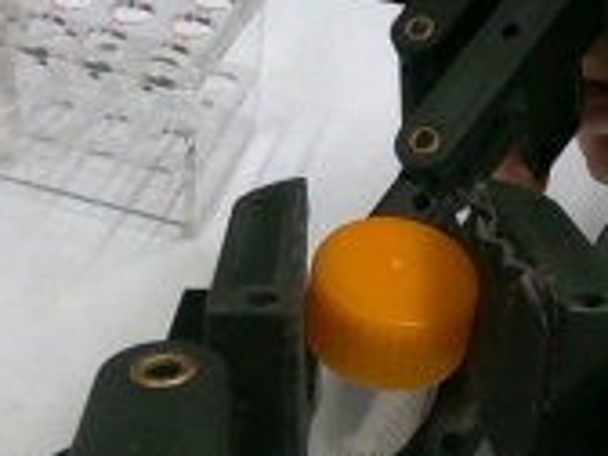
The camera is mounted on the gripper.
From where this photo was taken, how far away is the point at (103, 428)?
[A] 6 cm
[B] 4 cm
[C] 2 cm
A
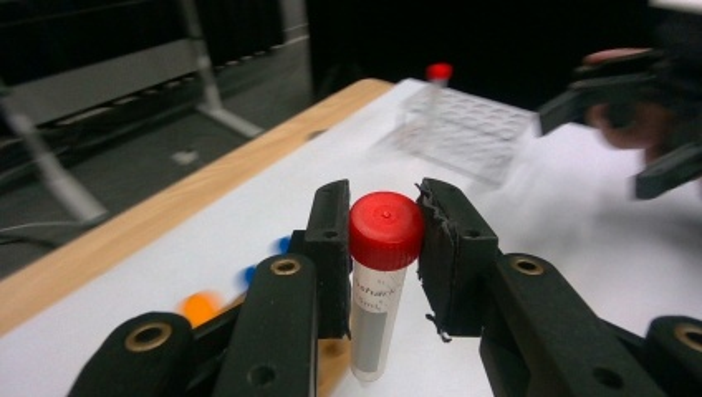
From where this photo was taken, how far away is the red-capped tube at (378, 290)?
[A] 10 cm
[B] 5 cm
A
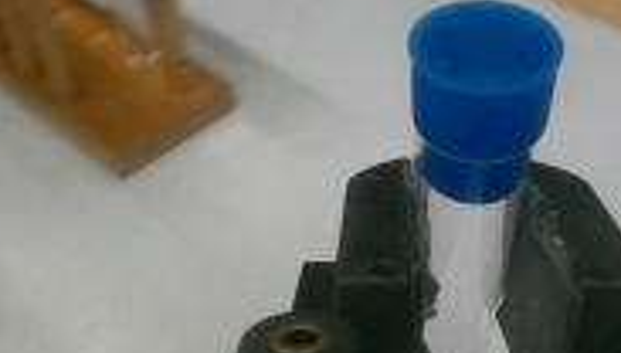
From where this photo was taken, how far away is the point at (151, 123)?
[A] 33 cm
[B] 17 cm
[C] 9 cm
[D] 65 cm
A
